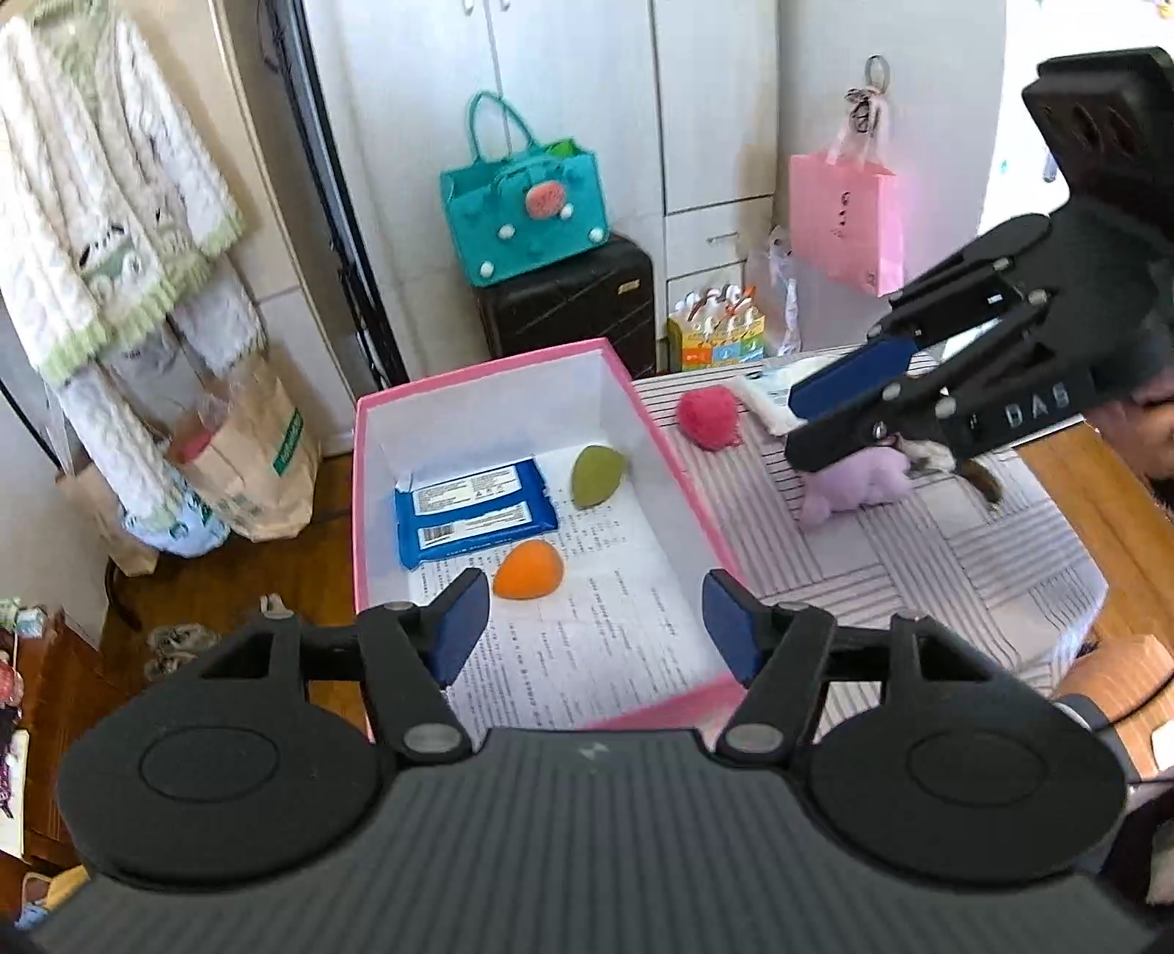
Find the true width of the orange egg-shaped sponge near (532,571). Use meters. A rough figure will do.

0.05 m.

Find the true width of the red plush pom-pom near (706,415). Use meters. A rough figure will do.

0.05 m.

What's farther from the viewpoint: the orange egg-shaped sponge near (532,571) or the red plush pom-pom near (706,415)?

The red plush pom-pom.

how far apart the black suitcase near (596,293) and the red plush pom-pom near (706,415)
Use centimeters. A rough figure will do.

64 cm.

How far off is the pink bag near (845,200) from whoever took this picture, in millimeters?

960 mm.

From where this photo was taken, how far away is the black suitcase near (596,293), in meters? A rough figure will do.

1.04 m.

